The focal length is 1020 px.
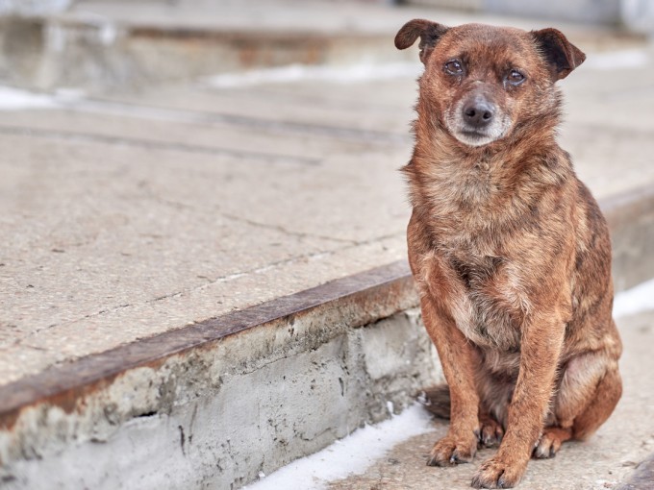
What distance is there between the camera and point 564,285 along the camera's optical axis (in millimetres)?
2951

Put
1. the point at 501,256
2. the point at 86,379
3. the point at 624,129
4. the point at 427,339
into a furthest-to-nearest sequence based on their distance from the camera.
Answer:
the point at 624,129
the point at 427,339
the point at 501,256
the point at 86,379

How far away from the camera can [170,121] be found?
6523 millimetres

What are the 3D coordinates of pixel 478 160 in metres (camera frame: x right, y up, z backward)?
(0.45, 0.25, -3.05)

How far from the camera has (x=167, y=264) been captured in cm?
346

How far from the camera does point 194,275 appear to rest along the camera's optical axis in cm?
335

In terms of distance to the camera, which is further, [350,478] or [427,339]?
[427,339]

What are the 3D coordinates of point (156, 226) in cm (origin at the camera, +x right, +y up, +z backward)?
(-67, 7, -399)

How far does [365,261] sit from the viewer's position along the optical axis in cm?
364

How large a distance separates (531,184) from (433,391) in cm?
88

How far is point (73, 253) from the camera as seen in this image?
3.53 metres

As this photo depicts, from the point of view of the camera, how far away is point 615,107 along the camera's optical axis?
27.6 feet

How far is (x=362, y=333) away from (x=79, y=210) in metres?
1.46

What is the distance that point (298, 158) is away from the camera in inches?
222

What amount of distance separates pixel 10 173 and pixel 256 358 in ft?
7.68

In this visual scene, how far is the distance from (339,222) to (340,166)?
130 cm

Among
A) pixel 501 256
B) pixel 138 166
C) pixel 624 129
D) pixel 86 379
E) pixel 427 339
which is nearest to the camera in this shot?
pixel 86 379

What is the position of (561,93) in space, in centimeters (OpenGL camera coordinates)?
(74, 48, -321)

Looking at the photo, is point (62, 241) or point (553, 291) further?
point (62, 241)

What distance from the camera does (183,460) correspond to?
104 inches

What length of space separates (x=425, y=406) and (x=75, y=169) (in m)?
2.28

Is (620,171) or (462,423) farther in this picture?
(620,171)

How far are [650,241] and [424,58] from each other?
8.01 feet
